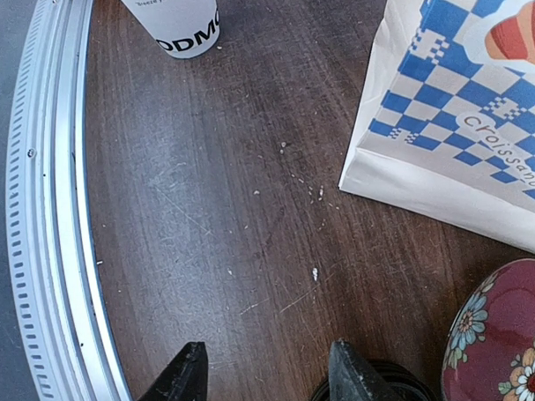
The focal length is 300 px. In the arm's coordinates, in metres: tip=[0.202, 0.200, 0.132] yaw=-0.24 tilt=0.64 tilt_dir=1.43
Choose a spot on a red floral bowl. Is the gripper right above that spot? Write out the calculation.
Red floral bowl: at (496, 342)
Spot straight below the gripper: (279, 309)
Gap right in the image ≈ 0.187 m
Gap up in the image ≈ -0.049 m
Image right, in the arm's axes = (cos(yaw), sin(yaw)) = (cos(-0.24), sin(-0.24)) = (0.971, -0.238)
Image up, in the arm's axes = (-sin(yaw), cos(yaw)) = (0.238, 0.971)
Move = gap right × image right + gap up × image up = 0.187 × (0.971, -0.238) + (-0.049) × (0.238, 0.971) = (0.170, -0.092) m
Target = tip + move = (0.202, 0.200) + (0.170, -0.092) = (0.372, 0.108) m
Length of the move = √(0.170² + (-0.092)²) = 0.193 m
Lined up (within 0.02 m)? 0.193 ≥ 0.02, so no
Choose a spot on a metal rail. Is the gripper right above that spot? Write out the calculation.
Metal rail: at (46, 211)
Spot straight below the gripper: (279, 309)
Gap right in the image ≈ -0.232 m
Gap up in the image ≈ 0.080 m
Image right, in the arm's axes = (cos(yaw), sin(yaw)) = (cos(-0.24), sin(-0.24)) = (0.971, -0.238)
Image up, in the arm's axes = (-sin(yaw), cos(yaw)) = (0.238, 0.971)
Move = gap right × image right + gap up × image up = -0.232 × (0.971, -0.238) + 0.080 × (0.238, 0.971) = (-0.206, 0.133) m
Target = tip + move = (0.202, 0.200) + (-0.206, 0.133) = (-0.004, 0.333) m
Length of the move = √((-0.206)² + 0.133²) = 0.245 m
Lined up (within 0.02 m)? 0.245 ≥ 0.02, so no
